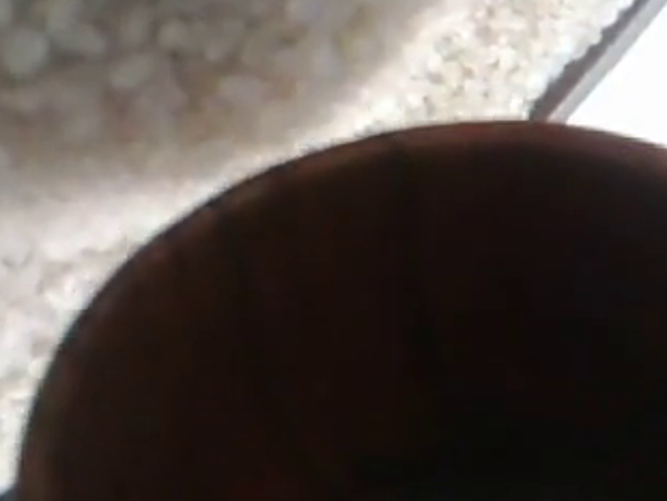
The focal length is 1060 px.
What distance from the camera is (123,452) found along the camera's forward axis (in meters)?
0.10

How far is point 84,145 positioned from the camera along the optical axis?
0.12 metres

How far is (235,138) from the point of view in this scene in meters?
0.13

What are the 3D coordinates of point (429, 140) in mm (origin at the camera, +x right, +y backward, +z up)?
(9, -101, 10)

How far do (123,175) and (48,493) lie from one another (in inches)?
1.92

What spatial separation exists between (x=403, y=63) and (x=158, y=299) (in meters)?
0.06

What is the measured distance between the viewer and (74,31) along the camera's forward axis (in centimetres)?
10.1

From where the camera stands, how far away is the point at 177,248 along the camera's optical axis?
0.10 meters

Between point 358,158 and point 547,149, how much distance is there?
0.02 m

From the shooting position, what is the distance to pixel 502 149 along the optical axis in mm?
100

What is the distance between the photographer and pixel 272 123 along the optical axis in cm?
13.3

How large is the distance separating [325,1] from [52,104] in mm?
32

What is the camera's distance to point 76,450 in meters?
0.09

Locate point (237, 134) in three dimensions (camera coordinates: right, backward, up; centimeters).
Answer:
(-1.1, -13.1, 1.4)

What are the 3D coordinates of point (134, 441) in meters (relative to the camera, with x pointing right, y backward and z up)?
(-0.018, -0.098, -0.017)

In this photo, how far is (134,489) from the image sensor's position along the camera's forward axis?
0.322 ft
